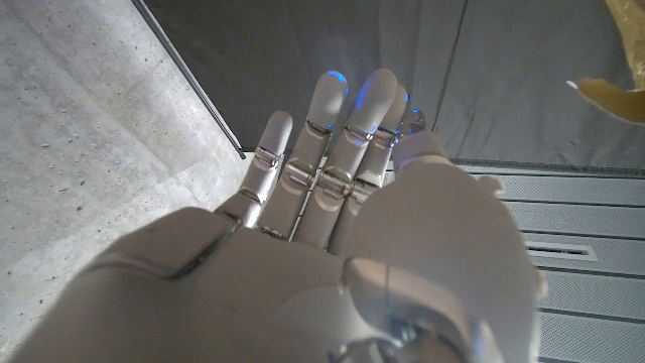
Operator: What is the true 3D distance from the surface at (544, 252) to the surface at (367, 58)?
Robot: 1.423 m
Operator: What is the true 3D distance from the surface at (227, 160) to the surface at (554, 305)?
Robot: 1.769 m
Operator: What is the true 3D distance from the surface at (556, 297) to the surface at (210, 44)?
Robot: 1.811 m
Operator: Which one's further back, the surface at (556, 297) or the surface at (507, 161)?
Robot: the surface at (556, 297)
